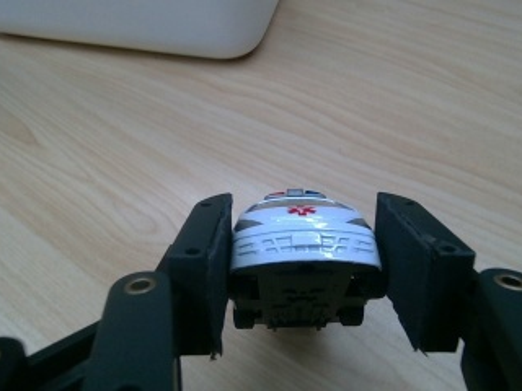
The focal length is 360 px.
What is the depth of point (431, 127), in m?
0.231
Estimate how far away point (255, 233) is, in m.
0.091
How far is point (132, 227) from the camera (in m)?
0.178
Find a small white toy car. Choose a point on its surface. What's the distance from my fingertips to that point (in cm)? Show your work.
Where the fingertips would meet: at (302, 222), depth ≈ 11.2 cm
Small white toy car: at (305, 264), depth ≈ 8.3 cm
Forward = object depth - fingertip depth = 8.3 - 11.2 = -2.9 cm
Right of the fingertips ≈ -0.2 cm
Down from the fingertips ≈ 0.8 cm
Distance = sqrt(forward^2 + right^2 + down^2) = sqrt((-2.9)^2 + (-0.2)^2 + 0.8^2) = 3.0 cm
